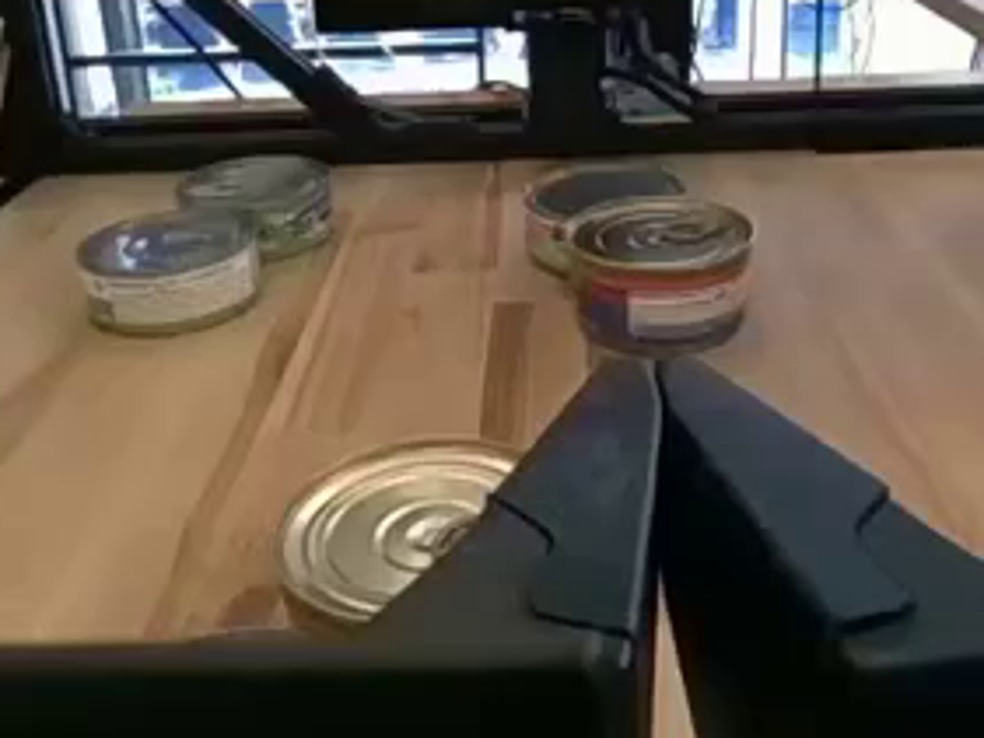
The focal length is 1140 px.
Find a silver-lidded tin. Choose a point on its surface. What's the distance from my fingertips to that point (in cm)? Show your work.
Where the fingertips would meet: at (670, 400), depth: about 10.9 cm
Silver-lidded tin: at (173, 271), depth: about 53.1 cm
Forward = object depth - fingertip depth = 53.1 - 10.9 = 42.2 cm
Right of the fingertips: about -19.2 cm
Down from the fingertips: about 1.2 cm
Distance = sqrt(forward^2 + right^2 + down^2) = sqrt(42.2^2 + (-19.2)^2 + 1.2^2) = 46.4 cm
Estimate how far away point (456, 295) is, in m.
0.565
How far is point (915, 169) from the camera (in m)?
0.711
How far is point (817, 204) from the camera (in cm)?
65.9
